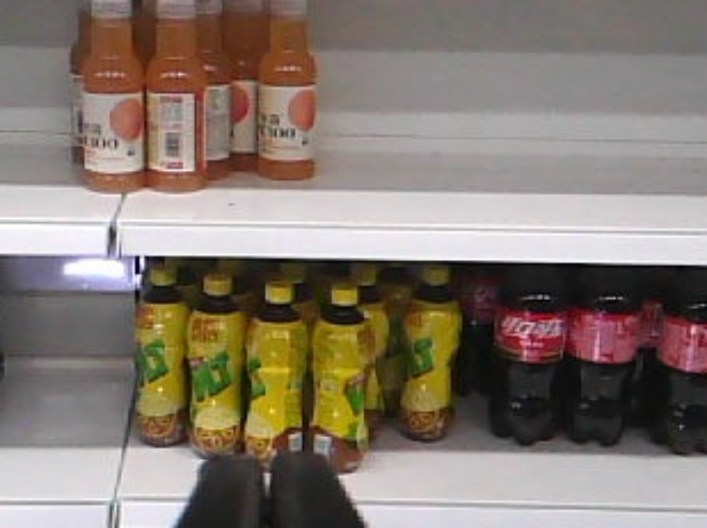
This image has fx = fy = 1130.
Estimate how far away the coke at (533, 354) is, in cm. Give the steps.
Real span ≈ 7.2 cm
Edges: (495, 352), (561, 357)
Apparent span = √((561 - 495)² + (357 - 352)²) = 66 px
Distance = focal length × real span / apparent span = 1130 × 7.2 / 66 = 123.3 cm
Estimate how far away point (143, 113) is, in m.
1.160
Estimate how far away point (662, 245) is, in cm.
107.3
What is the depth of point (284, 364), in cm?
117.9
